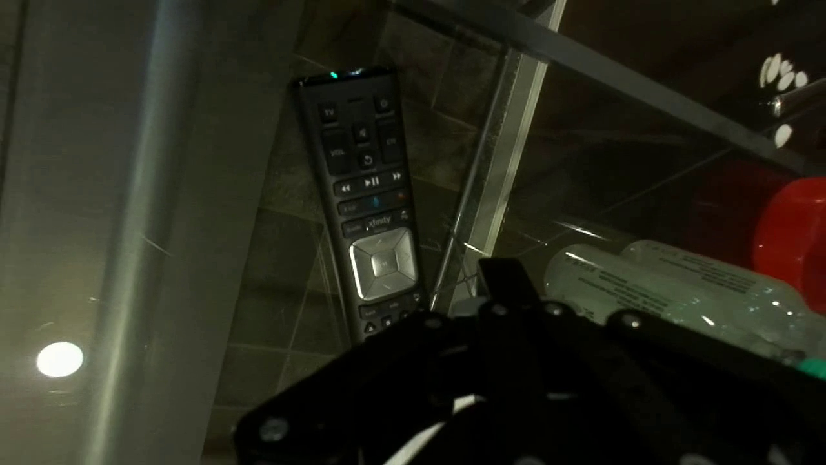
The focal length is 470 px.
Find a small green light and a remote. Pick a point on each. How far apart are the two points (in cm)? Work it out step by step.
Small green light: pixel (333, 74), depth: about 21.2 cm
Remote: pixel (371, 174), depth: about 22.6 cm
Offset across the image: about 4.5 cm
Depth offset = 22.6 - 21.2 = 1.4 cm
Total distance = sqrt(offset across the image^2 + depth offset^2) = sqrt(4.5^2 + 1.4^2) = 4.7 cm
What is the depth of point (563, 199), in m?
0.336
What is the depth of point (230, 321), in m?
0.251
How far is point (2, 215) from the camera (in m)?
0.199
